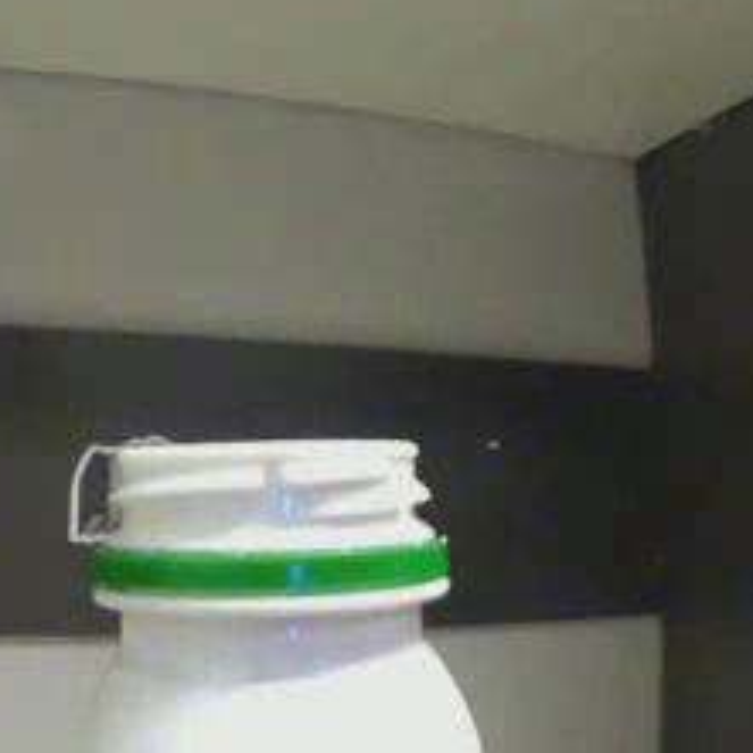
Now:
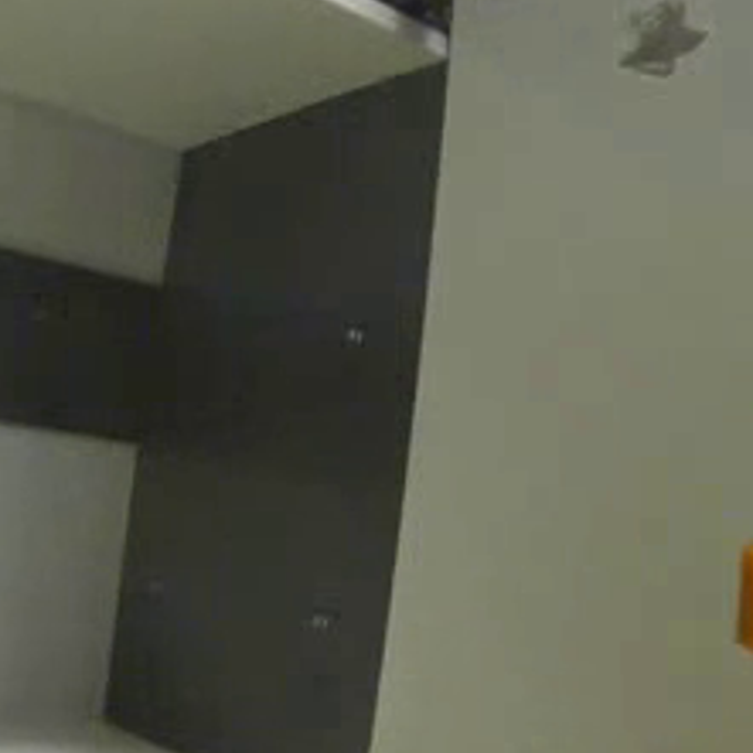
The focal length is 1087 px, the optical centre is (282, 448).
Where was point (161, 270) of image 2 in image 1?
[648, 344]
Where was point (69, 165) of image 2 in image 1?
[455, 206]
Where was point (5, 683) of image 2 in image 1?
out of view
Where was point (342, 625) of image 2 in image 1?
out of view
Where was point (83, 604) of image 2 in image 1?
out of view
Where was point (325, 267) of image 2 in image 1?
out of view
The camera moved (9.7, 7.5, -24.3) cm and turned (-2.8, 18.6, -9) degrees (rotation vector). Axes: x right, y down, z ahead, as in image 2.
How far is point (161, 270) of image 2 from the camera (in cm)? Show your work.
Match in image 1: (648, 344)
Lens distortion: too large to triangulate
Depth by eye ≈ 72.6 cm
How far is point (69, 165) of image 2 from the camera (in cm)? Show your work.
Match in image 1: (455, 206)
Lens distortion: too large to triangulate
Depth by eye ≈ 68.1 cm
